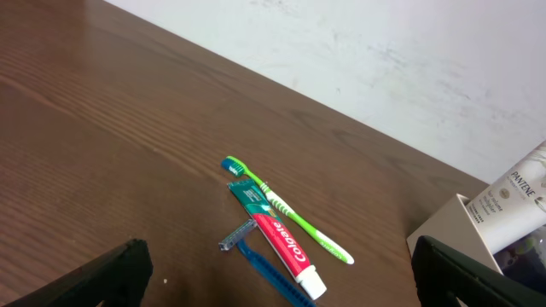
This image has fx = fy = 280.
[request] Hit the white tube from its right side, as seen in the image: would it move toward the picture's middle?
1. no
2. yes
[reply] 2. yes
[request] Splitting the photo into two halves along a vertical line through the gripper, is the white tube found in the right or left part?
1. left
2. right
[reply] 2. right
